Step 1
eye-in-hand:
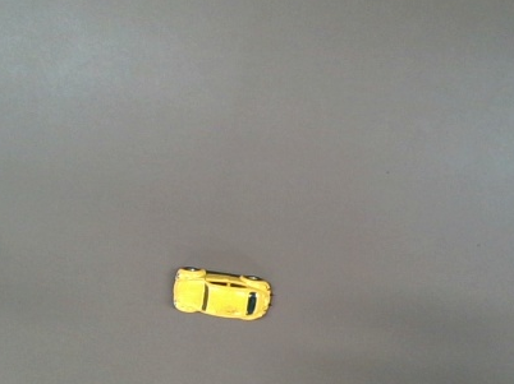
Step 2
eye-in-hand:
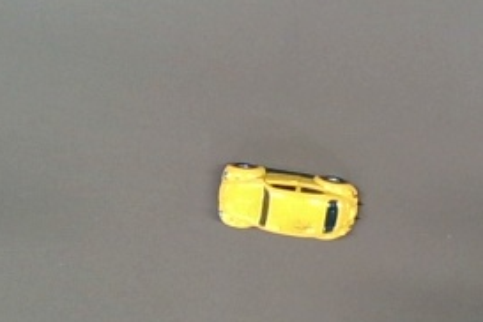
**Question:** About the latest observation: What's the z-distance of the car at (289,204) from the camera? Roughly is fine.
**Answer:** ~505 mm.

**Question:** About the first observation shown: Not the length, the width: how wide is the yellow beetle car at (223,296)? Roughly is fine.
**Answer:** ~45 mm.

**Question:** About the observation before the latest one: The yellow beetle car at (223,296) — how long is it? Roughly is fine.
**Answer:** ~107 mm.

